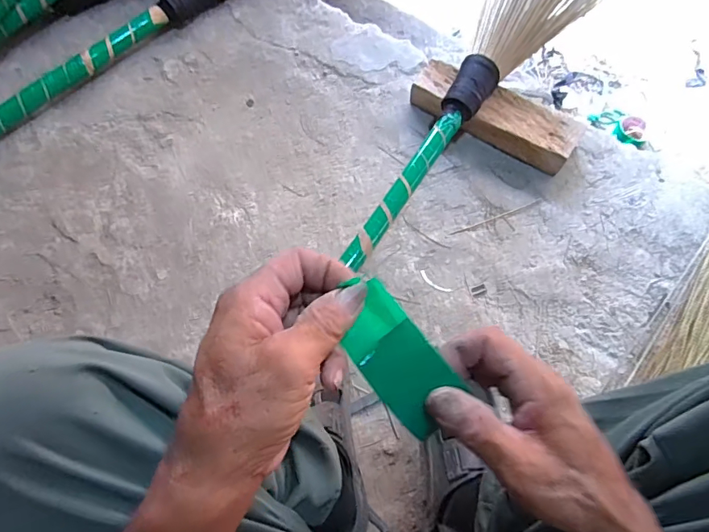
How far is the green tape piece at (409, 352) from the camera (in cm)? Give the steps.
Edges: (371, 278), (468, 392)
Physical size ≈ 9.0 cm
Size in the image = sqrt((468 - 371)^2 + (392 - 278)^2) = 150 px
Focal length ≈ 460 px
Distance from the camera = focal length * physical size / size in the image = 460 * 9.0 / 150 = 27.6 cm
